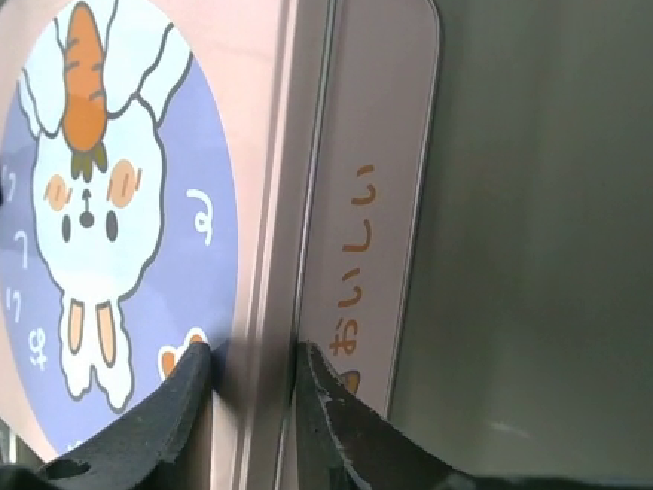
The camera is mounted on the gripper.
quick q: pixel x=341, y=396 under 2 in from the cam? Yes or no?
No
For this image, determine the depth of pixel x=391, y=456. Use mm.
78 mm
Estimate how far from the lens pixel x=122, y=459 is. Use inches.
3 in
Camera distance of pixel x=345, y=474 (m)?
0.07 m
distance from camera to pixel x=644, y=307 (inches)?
5 in
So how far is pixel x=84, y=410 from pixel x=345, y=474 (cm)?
15 cm
